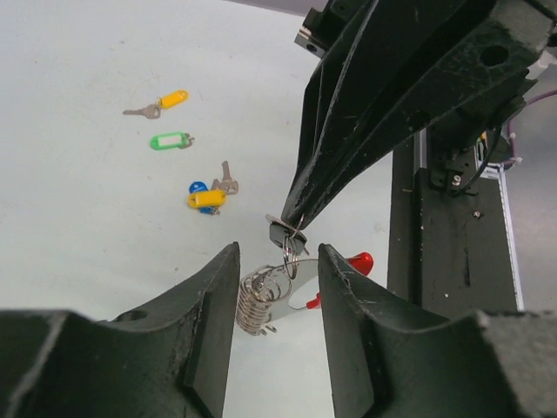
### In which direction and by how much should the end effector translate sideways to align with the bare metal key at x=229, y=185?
66 mm left.

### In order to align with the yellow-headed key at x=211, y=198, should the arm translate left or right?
Left.

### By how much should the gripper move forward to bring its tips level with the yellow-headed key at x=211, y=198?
207 mm.

